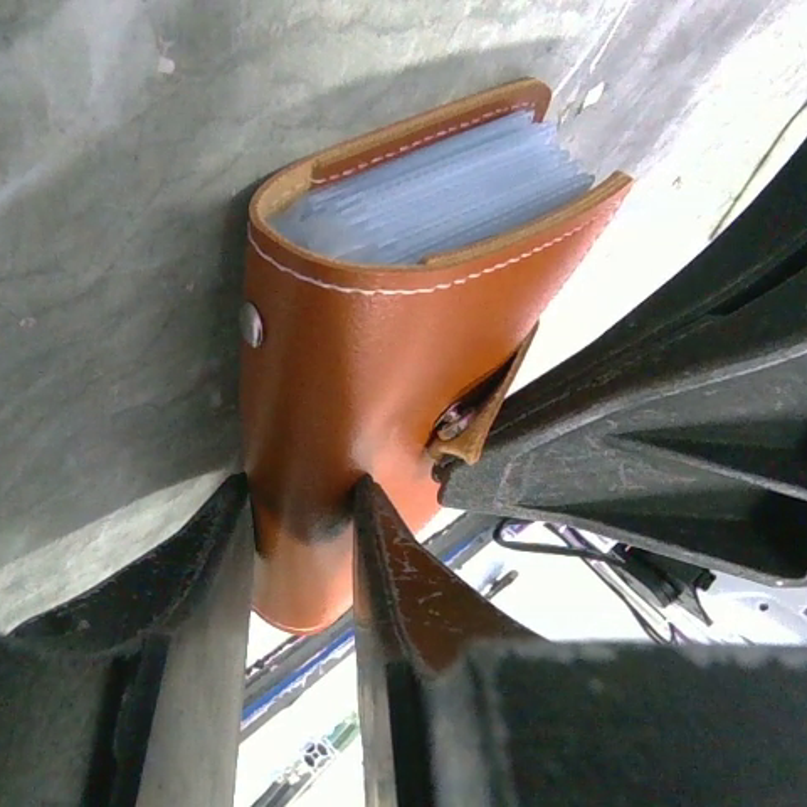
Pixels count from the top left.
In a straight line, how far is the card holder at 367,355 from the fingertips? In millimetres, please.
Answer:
50
